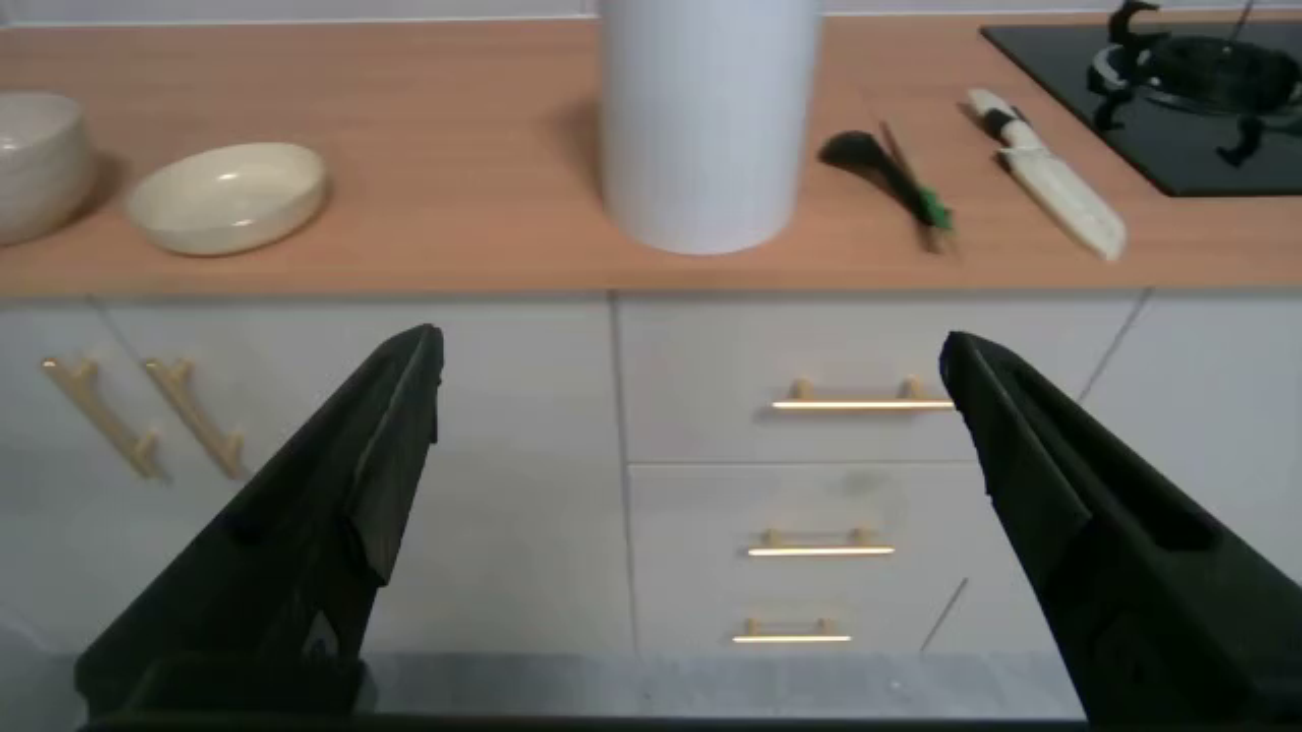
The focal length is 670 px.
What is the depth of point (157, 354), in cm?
47.7
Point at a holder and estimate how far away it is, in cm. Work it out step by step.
Position in the image: (708, 123)
Edges: (601, 128), (804, 128)
Size in the image = 804 - 601 = 203 px
Physical size ≈ 11.7 cm
Depth = focal length × physical size / size in the image = 670 × 11.7 / 203 = 38.6 cm
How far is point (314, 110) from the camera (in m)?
0.559
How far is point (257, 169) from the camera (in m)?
0.474
